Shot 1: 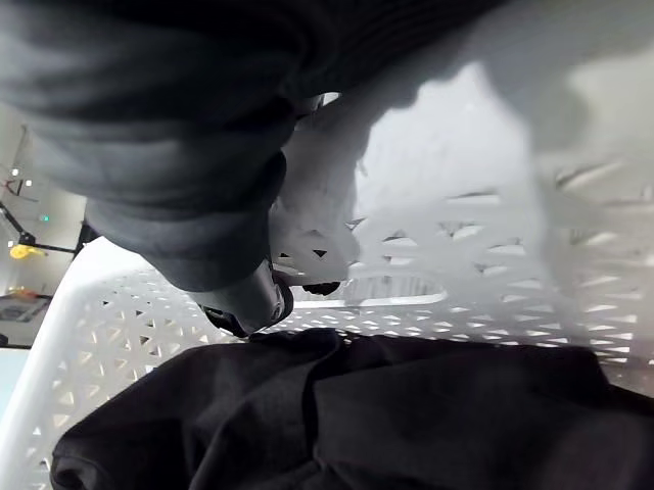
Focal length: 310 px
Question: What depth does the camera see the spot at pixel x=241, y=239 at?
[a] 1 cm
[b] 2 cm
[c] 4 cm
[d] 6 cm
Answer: [d] 6 cm

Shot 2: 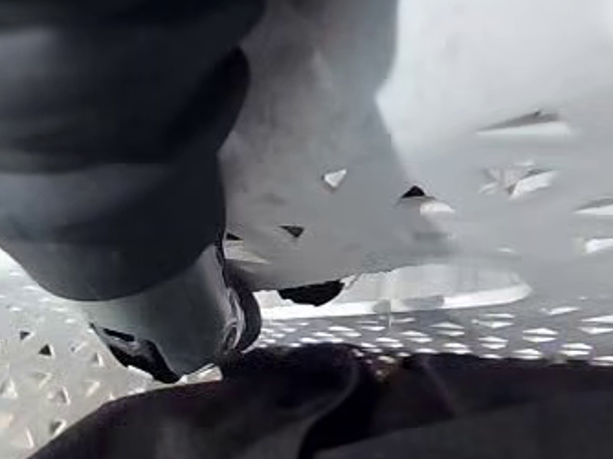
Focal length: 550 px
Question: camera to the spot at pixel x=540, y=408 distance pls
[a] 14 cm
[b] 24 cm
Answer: [a] 14 cm

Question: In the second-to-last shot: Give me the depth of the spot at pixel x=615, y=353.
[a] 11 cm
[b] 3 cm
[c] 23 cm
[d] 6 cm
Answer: [a] 11 cm

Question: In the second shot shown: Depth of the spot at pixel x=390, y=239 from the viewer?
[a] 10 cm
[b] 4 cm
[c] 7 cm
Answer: [a] 10 cm

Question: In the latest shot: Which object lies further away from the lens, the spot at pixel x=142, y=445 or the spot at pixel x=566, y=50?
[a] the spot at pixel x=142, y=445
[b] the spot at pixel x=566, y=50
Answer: [a] the spot at pixel x=142, y=445

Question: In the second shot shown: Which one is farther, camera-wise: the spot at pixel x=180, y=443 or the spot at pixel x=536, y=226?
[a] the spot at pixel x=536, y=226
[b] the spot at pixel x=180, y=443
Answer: [b] the spot at pixel x=180, y=443

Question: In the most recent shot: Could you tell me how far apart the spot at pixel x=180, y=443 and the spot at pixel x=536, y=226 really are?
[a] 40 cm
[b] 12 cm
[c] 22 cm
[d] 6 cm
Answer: [b] 12 cm

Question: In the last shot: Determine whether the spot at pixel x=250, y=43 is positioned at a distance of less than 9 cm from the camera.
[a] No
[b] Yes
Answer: [b] Yes

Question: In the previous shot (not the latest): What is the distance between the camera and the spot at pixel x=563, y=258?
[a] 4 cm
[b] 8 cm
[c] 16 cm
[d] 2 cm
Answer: [b] 8 cm

